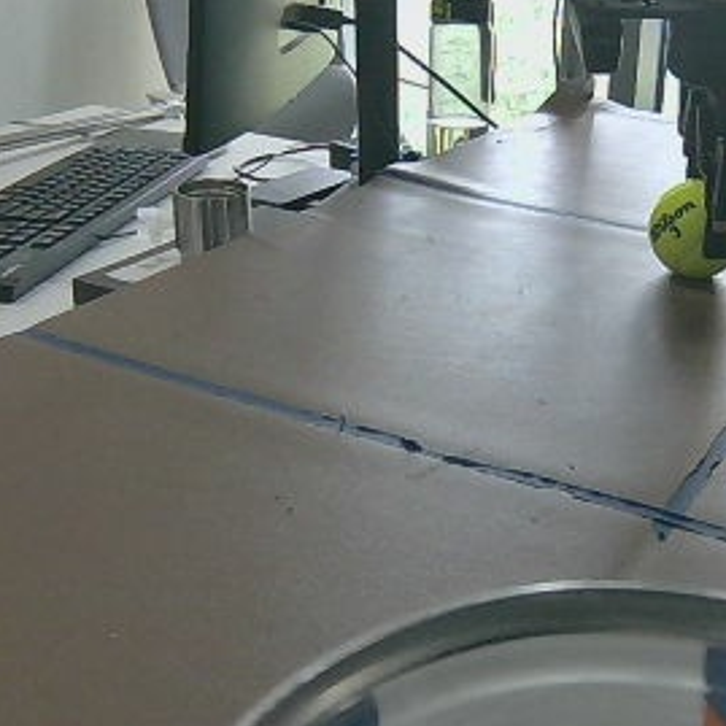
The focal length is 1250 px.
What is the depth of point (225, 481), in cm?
58.5
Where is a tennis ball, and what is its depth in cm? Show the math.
Pixel: (678, 217)
Edge pixels: (659, 198), (724, 266)
Size in pixels = sqrt((724 - 659)^2 + (266 - 198)^2) = 94 px
Real size ≈ 6.4 cm
Distance = focal length * real size / size in pixels = 1250 * 6.4 / 94 = 85.1 cm
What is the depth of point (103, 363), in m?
0.700
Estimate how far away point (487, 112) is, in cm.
138.2
